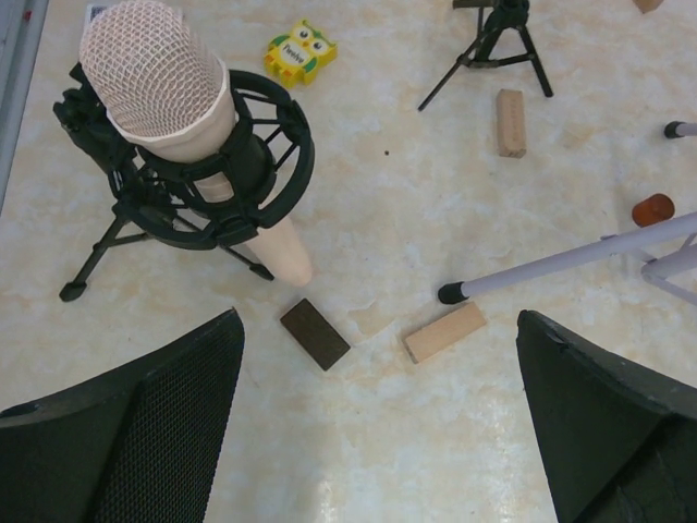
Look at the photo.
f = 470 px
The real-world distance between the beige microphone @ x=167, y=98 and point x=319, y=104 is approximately 333 millimeters.
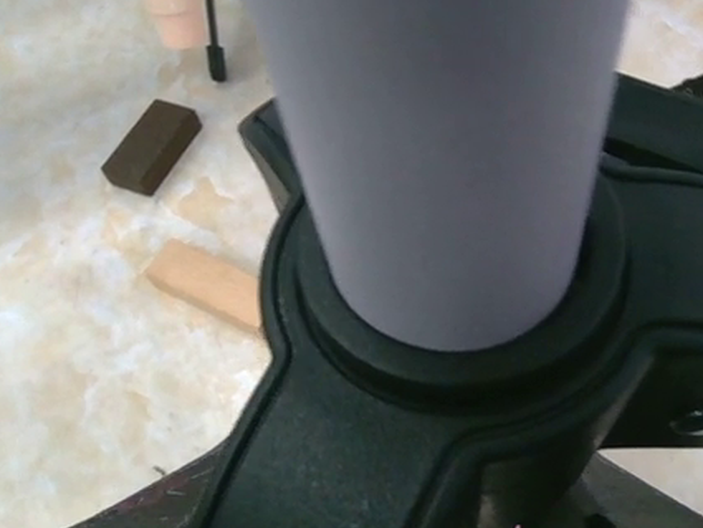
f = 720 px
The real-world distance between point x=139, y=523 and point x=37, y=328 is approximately 343 millimeters.
